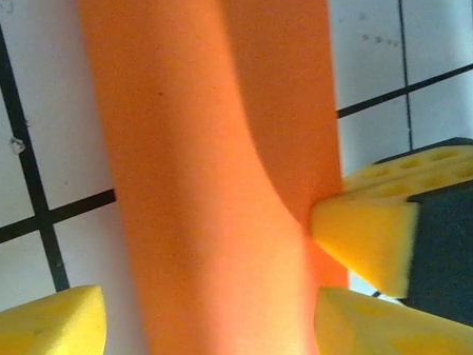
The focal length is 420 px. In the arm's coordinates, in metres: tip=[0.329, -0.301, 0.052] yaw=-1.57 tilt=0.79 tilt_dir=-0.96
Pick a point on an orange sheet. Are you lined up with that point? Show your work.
Orange sheet: at (259, 123)
Going straight down, the gripper lands at: (120, 264)
Error right in the picture ≈ 0.042 m
Error up in the picture ≈ 0.043 m
Picture right, in the arm's axes = (cos(yaw), sin(yaw)) = (cos(-1.57), sin(-1.57)) = (0.001, -1.000)
Picture up, in the arm's axes = (-sin(yaw), cos(yaw)) = (1.000, 0.001)
Move = error right × picture right + error up × picture up = 0.042 × (0.001, -1.000) + 0.043 × (1.000, 0.001) = (0.043, -0.042) m
New position = tip + move = (0.329, -0.301) + (0.043, -0.042) = (0.372, -0.343) m
Distance to move = √(0.043² + (-0.042)²) = 0.060 m
Lined up (within 0.02 m)? 0.060 ≥ 0.02, so no
